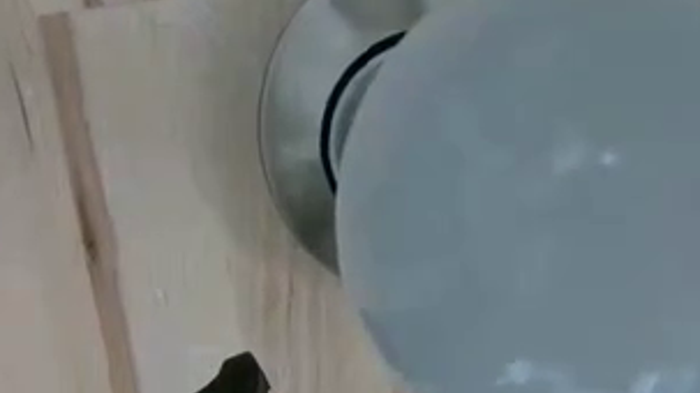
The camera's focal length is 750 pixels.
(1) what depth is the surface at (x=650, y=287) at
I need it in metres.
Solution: 0.070 metres
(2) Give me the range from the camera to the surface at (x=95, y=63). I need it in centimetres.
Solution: 22.6 centimetres
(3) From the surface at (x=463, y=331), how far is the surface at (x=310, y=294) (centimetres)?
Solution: 15.4 centimetres
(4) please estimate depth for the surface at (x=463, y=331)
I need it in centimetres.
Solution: 7.4 centimetres
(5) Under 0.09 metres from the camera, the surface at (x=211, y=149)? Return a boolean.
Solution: false
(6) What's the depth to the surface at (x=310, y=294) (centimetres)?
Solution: 22.5 centimetres
